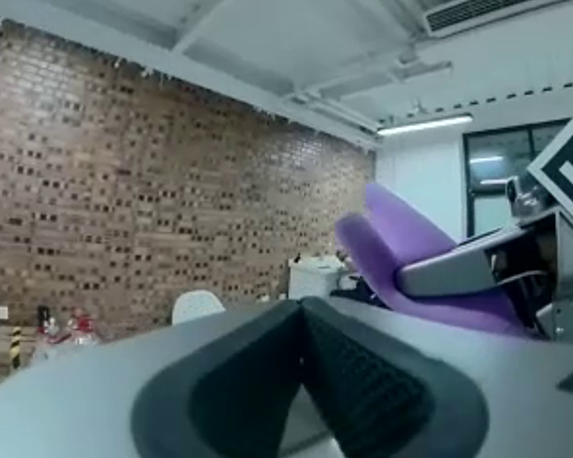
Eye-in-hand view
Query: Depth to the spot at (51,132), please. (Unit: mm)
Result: Close to 2107 millimetres.
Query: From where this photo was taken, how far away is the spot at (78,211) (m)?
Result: Depth: 2.38 metres.
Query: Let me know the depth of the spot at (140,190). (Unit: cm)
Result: Roughly 271 centimetres.
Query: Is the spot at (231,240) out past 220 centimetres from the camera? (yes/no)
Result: Yes.
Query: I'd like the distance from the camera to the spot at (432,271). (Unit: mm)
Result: It's roughly 225 millimetres from the lens.
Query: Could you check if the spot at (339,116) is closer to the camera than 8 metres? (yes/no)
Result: Yes.
